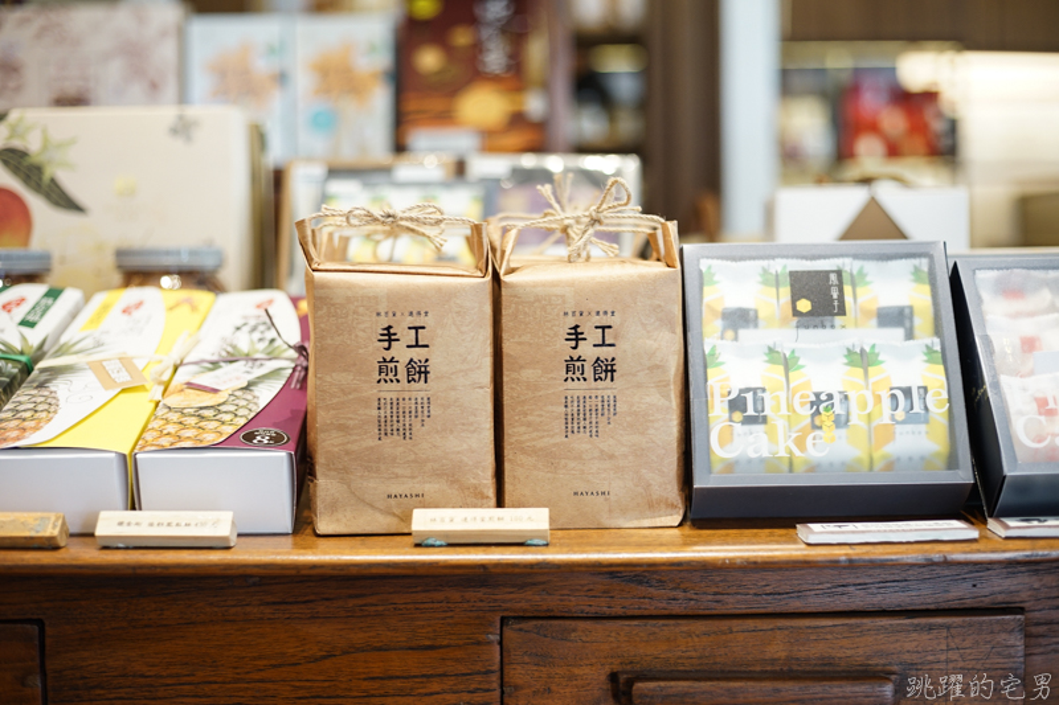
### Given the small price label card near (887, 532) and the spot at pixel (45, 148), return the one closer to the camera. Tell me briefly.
Pretty sure it's the small price label card near (887, 532).

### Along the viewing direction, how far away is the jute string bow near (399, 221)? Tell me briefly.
It's roughly 677 mm from the lens.

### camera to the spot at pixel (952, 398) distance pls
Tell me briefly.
Close to 661 mm.

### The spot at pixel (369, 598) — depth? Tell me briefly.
That's 623 mm.

